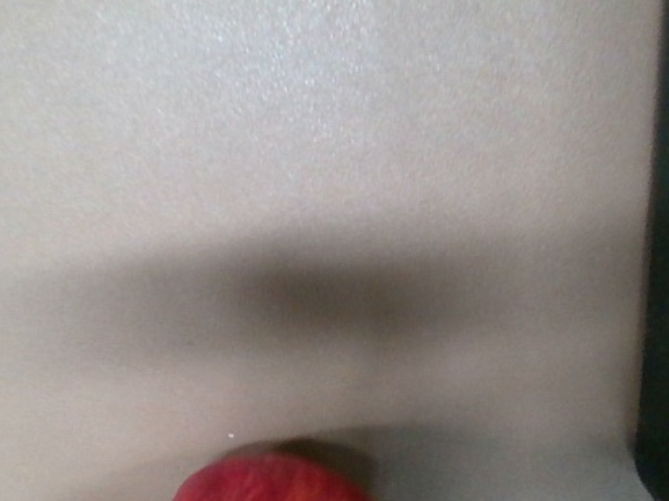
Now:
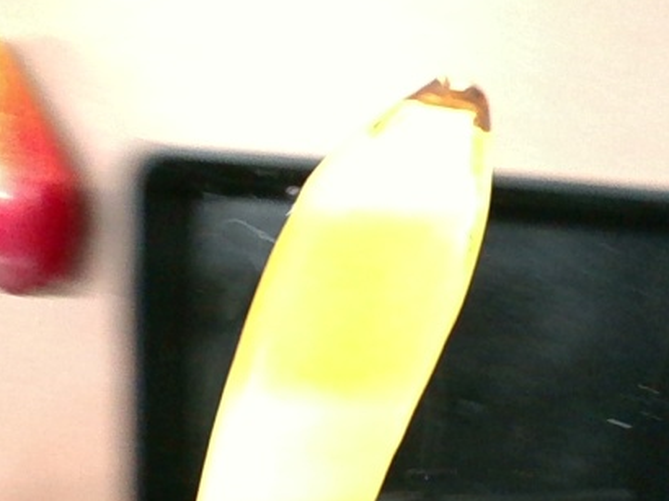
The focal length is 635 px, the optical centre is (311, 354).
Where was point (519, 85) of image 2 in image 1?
out of view
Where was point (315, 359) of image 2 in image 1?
out of view
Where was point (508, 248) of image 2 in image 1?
out of view
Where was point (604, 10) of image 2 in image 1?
out of view
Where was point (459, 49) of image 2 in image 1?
out of view
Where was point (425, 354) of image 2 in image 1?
out of view
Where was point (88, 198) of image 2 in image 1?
out of view
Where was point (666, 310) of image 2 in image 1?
out of view
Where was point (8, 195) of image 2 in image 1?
out of view
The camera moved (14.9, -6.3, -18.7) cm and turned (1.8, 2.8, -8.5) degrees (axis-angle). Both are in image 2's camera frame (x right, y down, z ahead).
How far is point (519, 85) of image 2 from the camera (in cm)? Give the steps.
Match in image 1: out of view, so can't triangulate
Depth ≈ 30.0 cm
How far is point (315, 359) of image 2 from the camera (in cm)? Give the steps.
Match in image 1: out of view, so can't triangulate
Depth ≈ 10.8 cm
